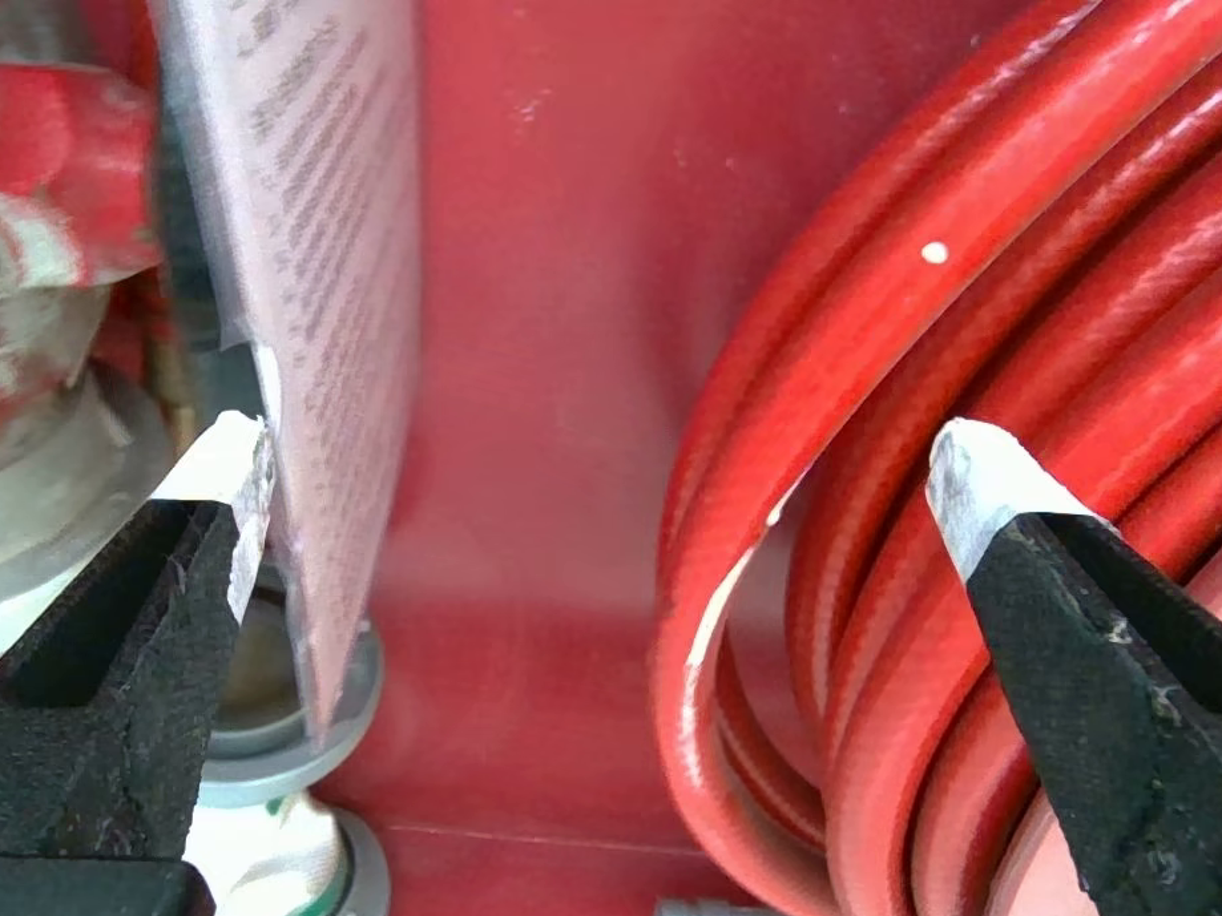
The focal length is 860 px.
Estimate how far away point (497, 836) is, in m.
0.53
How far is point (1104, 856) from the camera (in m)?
0.08
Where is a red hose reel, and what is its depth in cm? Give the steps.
Location: (1087, 267)
Endpoints: (795, 244), (1209, 552)
Apparent size = √((1209 − 795)² + (552 − 244)²) = 516 px
Physical size ≈ 9.9 cm
Distance from the camera = focal length × physical size ÷ apparent size = 860 × 9.9 ÷ 516 = 16.5 cm
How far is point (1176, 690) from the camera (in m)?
0.07
